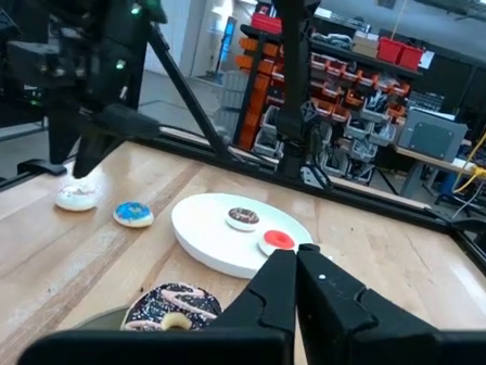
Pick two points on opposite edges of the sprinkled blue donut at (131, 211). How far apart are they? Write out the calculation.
Actual size ~ 4.1 cm
Edge pixels: (116, 211), (150, 211)
Size in the image = 150 - 116 = 34 px
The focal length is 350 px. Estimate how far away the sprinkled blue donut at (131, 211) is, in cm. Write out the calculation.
Depth = focal length * actual size / size in the image = 350 * 4.1 / 34 = 42.2 cm
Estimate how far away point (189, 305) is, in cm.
27.2
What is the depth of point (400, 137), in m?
2.115
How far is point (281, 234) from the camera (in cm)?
48.0
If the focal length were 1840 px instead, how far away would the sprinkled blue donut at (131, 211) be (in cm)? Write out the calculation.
Depth = focal length * actual size / size in the image = 1840 * 4.1 / 34 = 221.9 cm
